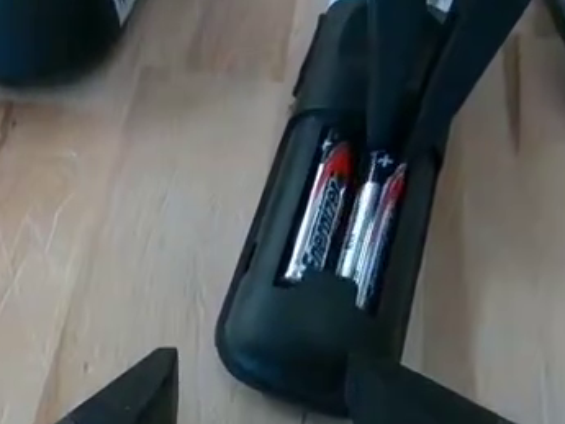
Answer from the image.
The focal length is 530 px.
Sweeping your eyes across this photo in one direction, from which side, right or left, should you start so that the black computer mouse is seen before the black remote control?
left

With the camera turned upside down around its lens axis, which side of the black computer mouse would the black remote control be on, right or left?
left

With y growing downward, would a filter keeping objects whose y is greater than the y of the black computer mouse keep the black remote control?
yes

